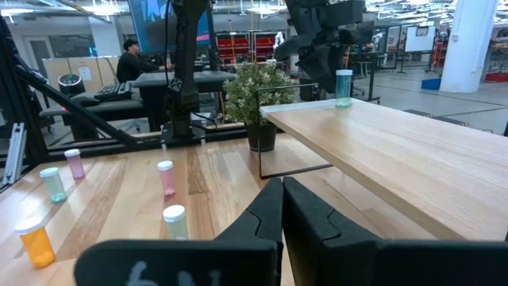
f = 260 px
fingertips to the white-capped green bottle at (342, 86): 38 cm.
